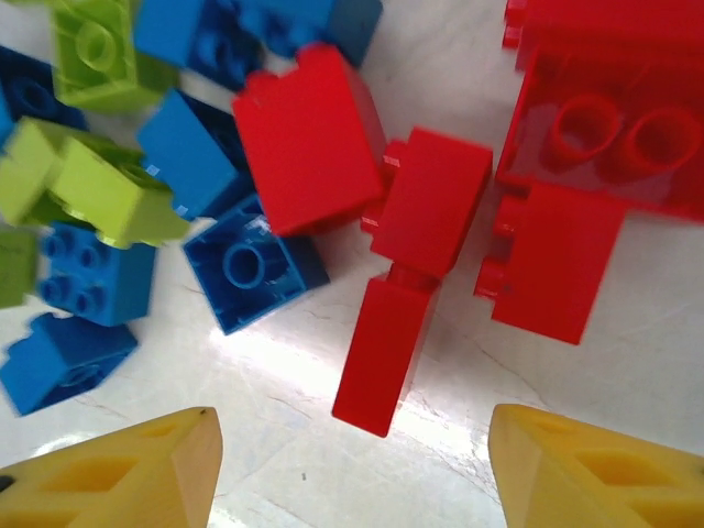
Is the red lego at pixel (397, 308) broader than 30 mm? No
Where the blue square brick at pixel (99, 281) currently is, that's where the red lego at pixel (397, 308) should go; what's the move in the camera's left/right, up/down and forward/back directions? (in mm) Left 98 mm, up 5 mm and forward 44 mm
